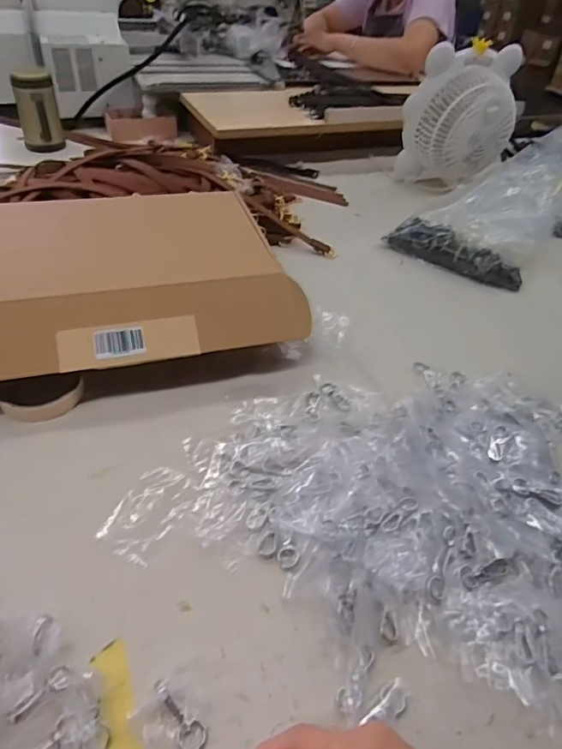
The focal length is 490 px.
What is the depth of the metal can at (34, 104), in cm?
109.5
